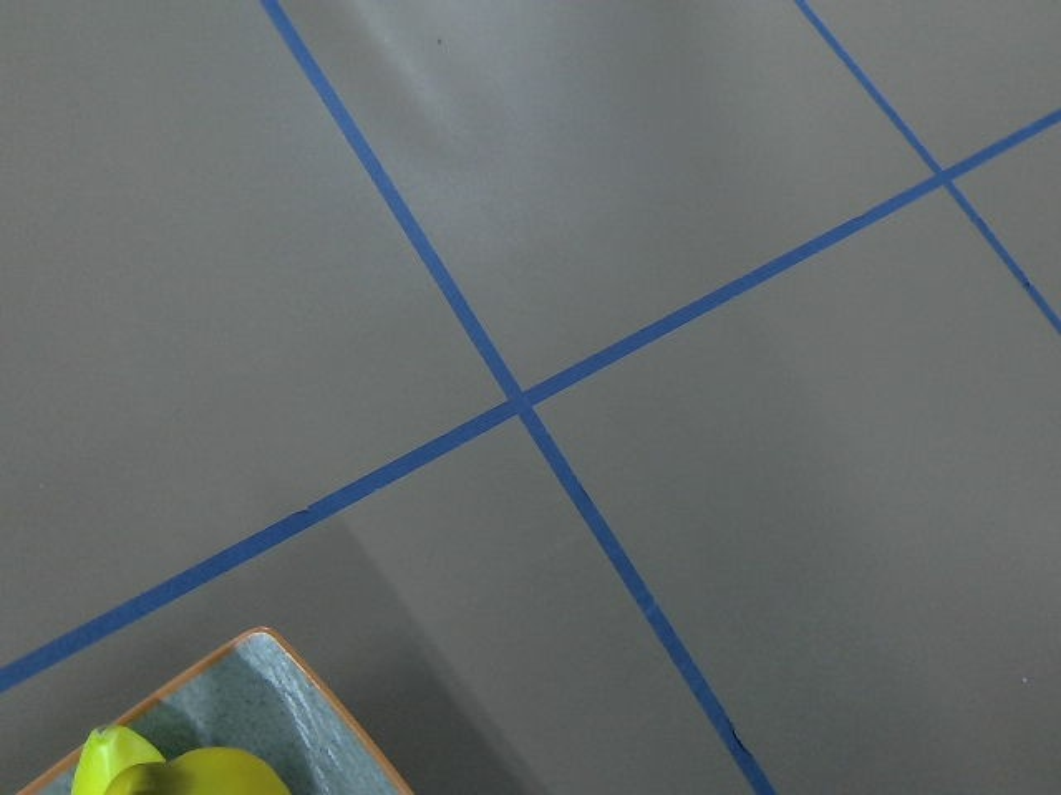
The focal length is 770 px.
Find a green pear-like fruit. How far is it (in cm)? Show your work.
Pixel: (208, 770)
Opposite edges: (123, 770), (272, 770)
Size in pixels = 272 - 123 = 149 px
Actual size ~ 5.2 cm
Depth = focal length * actual size / size in pixels = 770 * 5.2 / 149 = 26.9 cm
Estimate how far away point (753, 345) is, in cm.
50.3
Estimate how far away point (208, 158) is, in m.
0.46
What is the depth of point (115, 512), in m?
0.38
